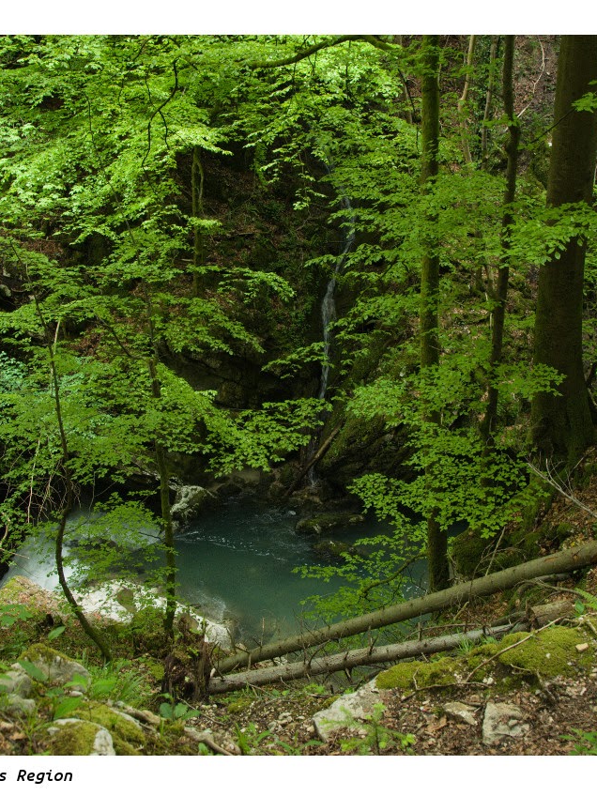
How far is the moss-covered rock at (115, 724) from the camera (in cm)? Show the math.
Edges: (87, 704), (143, 754)
Actual span ~ 33.9 cm
Apparent span = sqrt((143 - 87)**2 + (754 - 704)**2) = 75 px
Focal length ~ 580 px
Depth = focal length * actual span / apparent span = 580 * 33.9 / 75 = 262.2 cm
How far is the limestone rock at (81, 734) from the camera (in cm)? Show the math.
Edges: (46, 742), (114, 742)
Actual span ~ 27.4 cm
Apparent span = 114 - 46 = 68 px
Depth = focal length * actual span / apparent span = 580 * 27.4 / 68 = 233.7 cm
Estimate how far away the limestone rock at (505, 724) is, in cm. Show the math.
Edges: (481, 725), (529, 725)
Actual span ~ 23.4 cm
Apparent span = 529 - 481 = 48 px
Depth = focal length * actual span / apparent span = 580 * 23.4 / 48 = 282.8 cm
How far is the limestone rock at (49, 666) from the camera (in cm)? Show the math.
Edges: (26, 650), (86, 682)
Actual span ~ 36.7 cm
Apparent span = sqrt((86 - 26)**2 + (682 - 650)**2) = 68 px
Depth = focal length * actual span / apparent span = 580 * 36.7 / 68 = 313.0 cm
